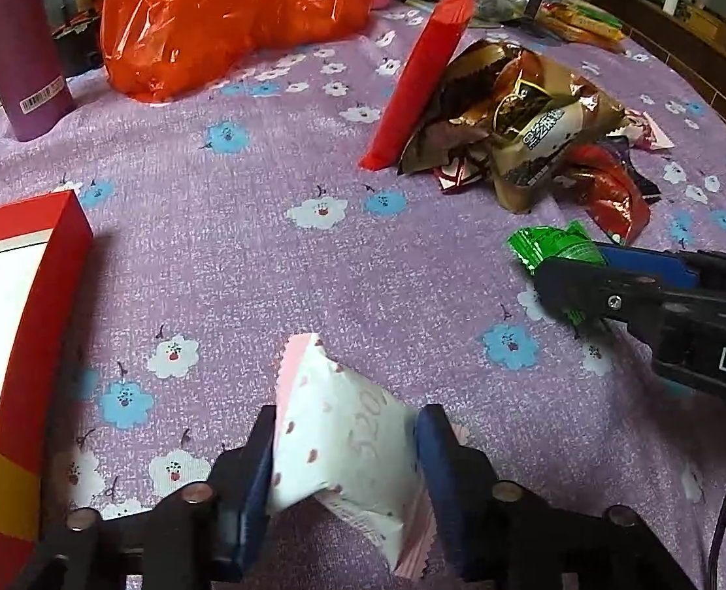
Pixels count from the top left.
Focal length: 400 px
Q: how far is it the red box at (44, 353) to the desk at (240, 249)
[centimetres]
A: 9.5
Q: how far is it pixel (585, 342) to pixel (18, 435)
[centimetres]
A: 21.6
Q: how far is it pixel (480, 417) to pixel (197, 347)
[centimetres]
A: 10.5
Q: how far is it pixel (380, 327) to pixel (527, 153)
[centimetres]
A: 10.4
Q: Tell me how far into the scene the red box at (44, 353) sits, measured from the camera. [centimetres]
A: 11.6
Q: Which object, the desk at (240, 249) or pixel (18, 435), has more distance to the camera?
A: desk at (240, 249)
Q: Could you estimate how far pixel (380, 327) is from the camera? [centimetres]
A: 15.0
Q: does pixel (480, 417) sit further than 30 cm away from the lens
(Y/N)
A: N
